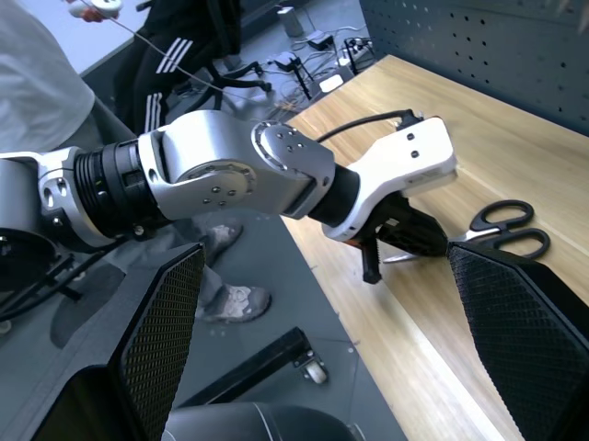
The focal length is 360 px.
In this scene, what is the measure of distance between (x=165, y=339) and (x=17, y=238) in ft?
0.649

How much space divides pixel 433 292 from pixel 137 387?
320mm

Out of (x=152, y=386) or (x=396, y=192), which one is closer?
(x=152, y=386)

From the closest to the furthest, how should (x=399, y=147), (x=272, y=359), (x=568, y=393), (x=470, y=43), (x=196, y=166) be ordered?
(x=568, y=393)
(x=196, y=166)
(x=399, y=147)
(x=470, y=43)
(x=272, y=359)

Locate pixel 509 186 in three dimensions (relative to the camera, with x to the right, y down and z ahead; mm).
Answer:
(226, -35, 375)

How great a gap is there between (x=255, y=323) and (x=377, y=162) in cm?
102.4

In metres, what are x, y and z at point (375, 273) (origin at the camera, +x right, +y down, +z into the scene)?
(0.073, 0.046, 0.317)

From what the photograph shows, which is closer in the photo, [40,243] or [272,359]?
[40,243]

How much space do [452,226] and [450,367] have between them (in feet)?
0.474

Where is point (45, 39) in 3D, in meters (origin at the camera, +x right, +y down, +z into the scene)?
(-0.579, -0.427, 0.847)

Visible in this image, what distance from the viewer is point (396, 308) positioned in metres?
0.345

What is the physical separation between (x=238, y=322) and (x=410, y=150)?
1042 mm

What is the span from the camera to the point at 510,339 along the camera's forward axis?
0.251 feet

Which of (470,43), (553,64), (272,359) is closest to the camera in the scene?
(553,64)

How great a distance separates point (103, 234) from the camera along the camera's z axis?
0.797ft

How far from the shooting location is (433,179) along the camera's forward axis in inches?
10.81

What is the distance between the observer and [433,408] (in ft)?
0.921

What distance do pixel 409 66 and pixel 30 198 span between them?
57.2 cm

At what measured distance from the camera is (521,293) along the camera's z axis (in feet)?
0.238

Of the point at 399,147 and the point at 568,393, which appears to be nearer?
the point at 568,393

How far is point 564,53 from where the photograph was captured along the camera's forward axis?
343mm

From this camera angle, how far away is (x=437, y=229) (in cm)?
33.4

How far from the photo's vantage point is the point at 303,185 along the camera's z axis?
26.3 centimetres
